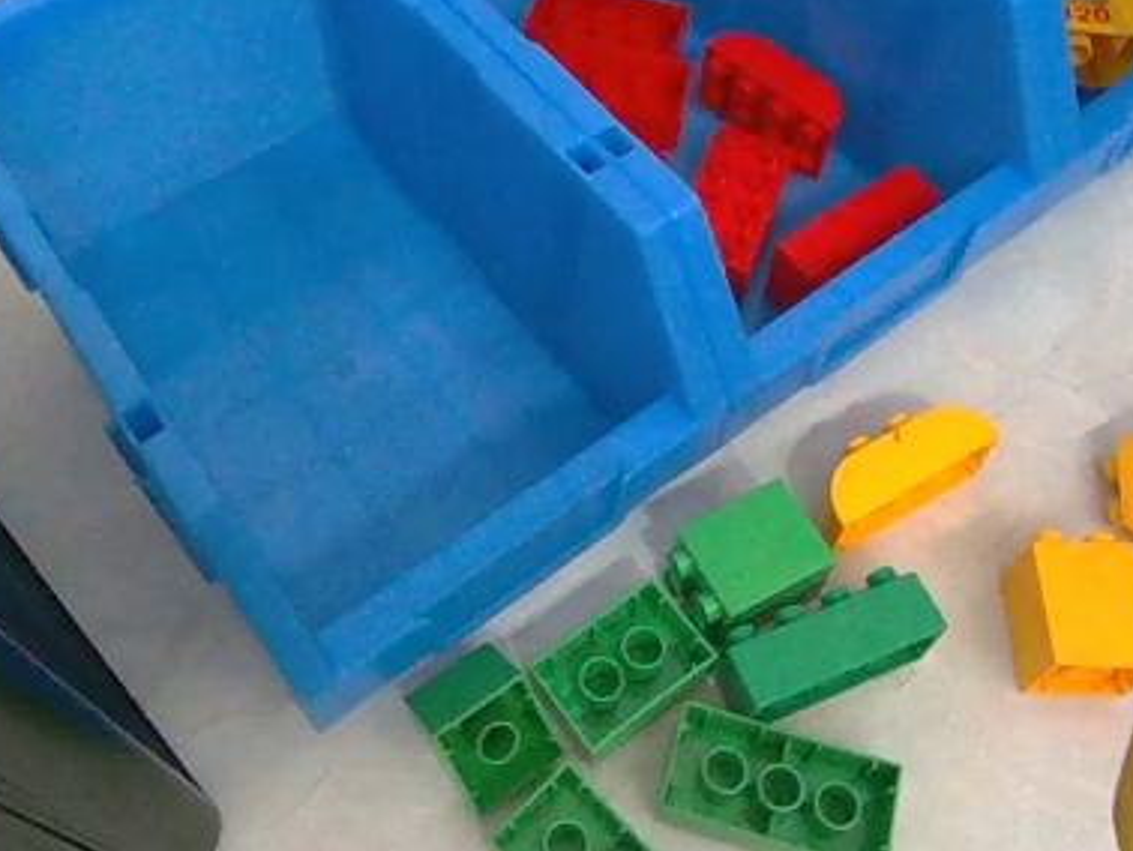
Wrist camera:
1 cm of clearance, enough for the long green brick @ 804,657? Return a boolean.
False

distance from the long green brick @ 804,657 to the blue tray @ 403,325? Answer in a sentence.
My estimate is 18.8 cm.

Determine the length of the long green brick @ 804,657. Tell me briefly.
6.7 cm or so.

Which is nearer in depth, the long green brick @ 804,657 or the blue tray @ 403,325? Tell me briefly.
Closer: the long green brick

